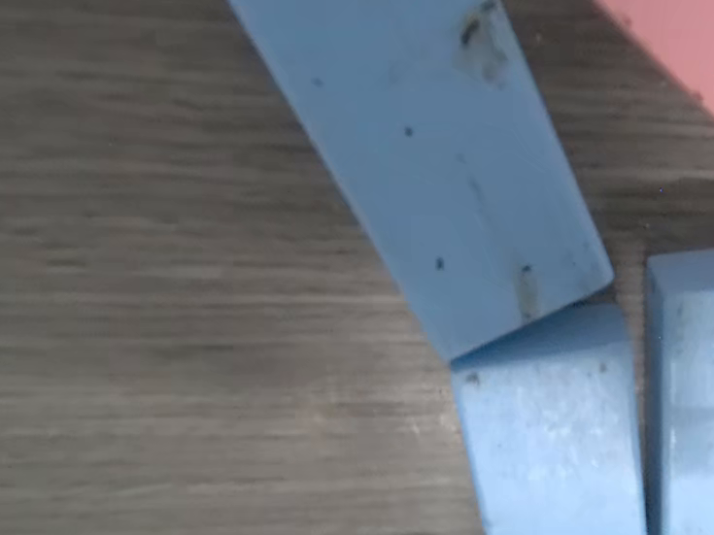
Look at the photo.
<question>How far does the spot at (x=40, y=291) lie from the point of view of this shot (cm)? Just the number.</question>
<answer>11.9</answer>
<question>What distance is the spot at (x=299, y=413) from the camera at (cm)? Just the number.</question>
<answer>12.0</answer>
<question>Can you tell how far the spot at (x=391, y=321) is from the camera (cm)? Just the number.</question>
<answer>11.1</answer>
